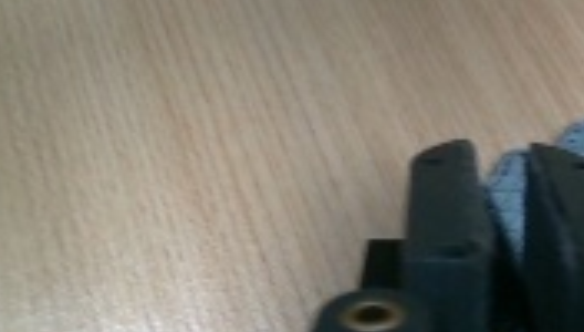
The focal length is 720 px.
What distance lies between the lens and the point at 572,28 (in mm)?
127

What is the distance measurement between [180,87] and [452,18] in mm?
50

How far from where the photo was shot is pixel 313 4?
0.442 feet

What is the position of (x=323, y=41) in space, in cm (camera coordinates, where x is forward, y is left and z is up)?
(13.1, -0.6, 2.2)

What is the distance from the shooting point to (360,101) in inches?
4.91

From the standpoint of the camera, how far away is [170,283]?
0.375 feet

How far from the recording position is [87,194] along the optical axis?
122mm

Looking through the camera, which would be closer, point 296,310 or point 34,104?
point 296,310

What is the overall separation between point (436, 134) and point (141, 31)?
0.055m

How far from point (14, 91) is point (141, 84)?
0.81 inches

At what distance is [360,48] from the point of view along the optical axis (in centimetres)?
13.0

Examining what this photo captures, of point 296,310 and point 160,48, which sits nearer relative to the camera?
point 296,310

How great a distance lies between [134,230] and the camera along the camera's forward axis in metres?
0.119

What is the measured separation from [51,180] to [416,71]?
0.062 metres

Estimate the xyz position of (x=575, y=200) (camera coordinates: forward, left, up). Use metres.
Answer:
(0.079, -0.033, -0.004)

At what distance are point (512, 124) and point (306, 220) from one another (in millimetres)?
39

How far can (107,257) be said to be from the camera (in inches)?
4.62

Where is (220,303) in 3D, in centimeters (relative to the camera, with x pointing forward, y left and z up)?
(11.2, 1.0, -2.1)

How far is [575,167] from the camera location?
0.087m
